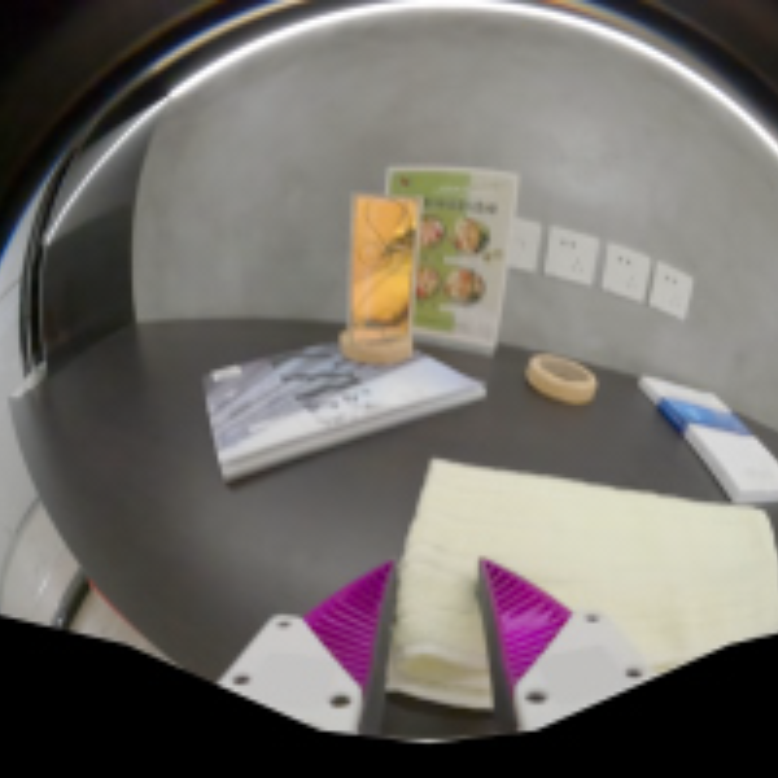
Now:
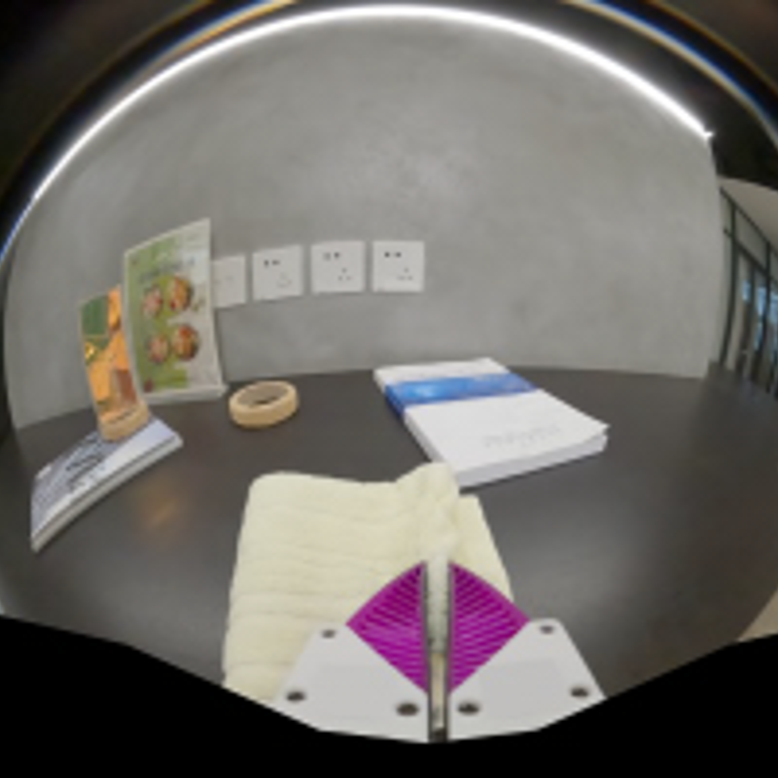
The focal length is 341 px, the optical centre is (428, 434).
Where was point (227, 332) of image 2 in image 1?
[504, 293]
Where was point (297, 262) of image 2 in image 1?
[593, 253]
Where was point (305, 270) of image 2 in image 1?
[598, 264]
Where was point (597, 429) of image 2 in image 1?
out of view
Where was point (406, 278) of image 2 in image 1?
[675, 304]
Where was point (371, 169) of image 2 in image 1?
[660, 195]
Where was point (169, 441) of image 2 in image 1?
[471, 388]
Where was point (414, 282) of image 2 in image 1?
[680, 310]
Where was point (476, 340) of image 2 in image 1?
[707, 375]
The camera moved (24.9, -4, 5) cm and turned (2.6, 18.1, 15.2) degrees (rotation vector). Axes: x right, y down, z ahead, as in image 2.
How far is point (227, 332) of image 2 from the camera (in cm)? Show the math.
In image 1: (504, 293)
Lens distortion: too large to triangulate
Estimated depth ≈ 50.8 cm
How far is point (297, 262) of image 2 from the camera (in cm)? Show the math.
In image 1: (593, 253)
Lens distortion: too large to triangulate
Estimated depth ≈ 48.2 cm
